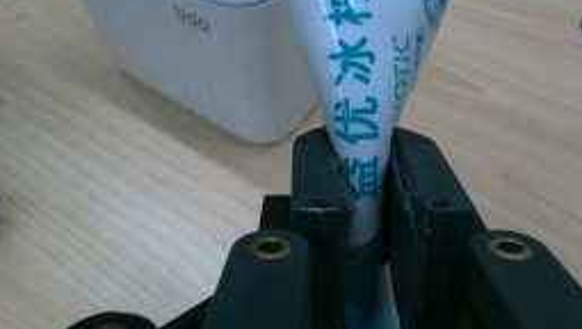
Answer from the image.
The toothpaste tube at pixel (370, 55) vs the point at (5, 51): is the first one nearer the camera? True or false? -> True.
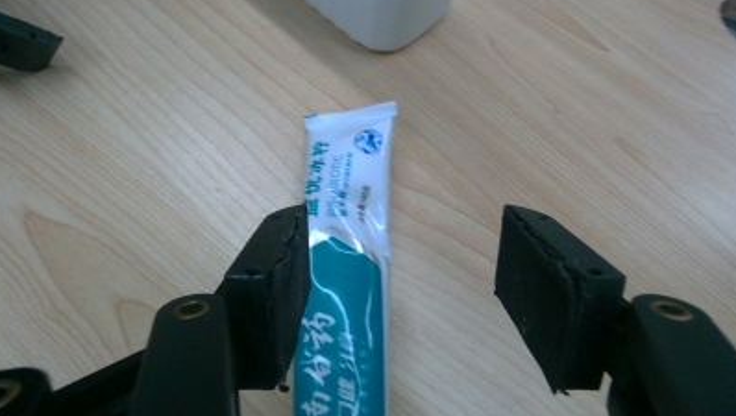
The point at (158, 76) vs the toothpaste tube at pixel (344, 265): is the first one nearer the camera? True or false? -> False.
